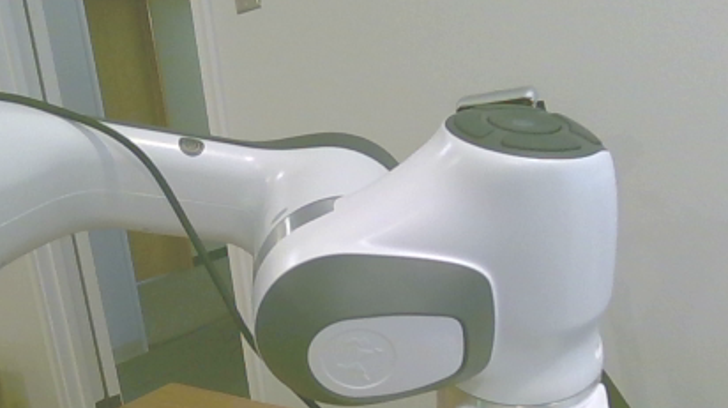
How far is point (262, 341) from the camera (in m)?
0.324
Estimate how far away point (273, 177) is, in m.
0.398
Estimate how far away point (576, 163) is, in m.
0.284
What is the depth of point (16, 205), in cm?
33.5
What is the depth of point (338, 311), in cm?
29.7
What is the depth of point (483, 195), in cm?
29.0
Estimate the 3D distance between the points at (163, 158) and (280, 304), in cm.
13.1
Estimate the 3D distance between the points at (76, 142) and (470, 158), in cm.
20.1
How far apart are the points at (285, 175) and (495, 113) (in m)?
0.122
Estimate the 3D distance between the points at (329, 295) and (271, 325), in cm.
3.3
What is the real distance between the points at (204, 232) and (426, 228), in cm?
16.1
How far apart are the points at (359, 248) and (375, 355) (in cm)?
4.9
